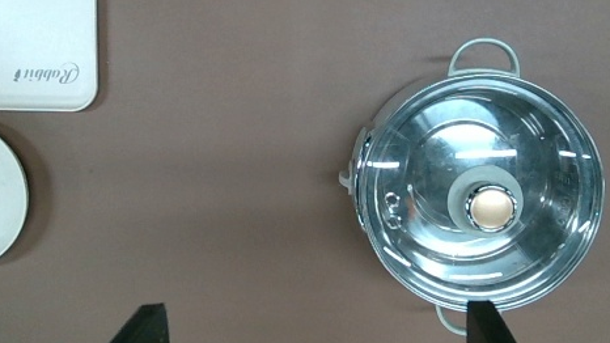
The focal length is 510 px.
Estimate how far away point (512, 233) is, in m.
0.58
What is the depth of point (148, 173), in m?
0.66
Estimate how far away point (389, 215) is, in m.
0.50
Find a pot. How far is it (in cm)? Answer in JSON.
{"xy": [474, 180], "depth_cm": 46.9}
